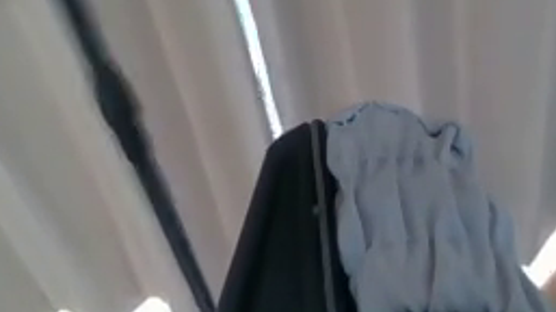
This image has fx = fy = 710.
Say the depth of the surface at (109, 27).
About 87.3 cm
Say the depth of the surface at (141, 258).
About 122.6 cm
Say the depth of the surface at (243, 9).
About 84.9 cm
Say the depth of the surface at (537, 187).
About 111.5 cm
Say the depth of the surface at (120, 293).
About 131.4 cm
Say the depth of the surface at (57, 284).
About 127.8 cm
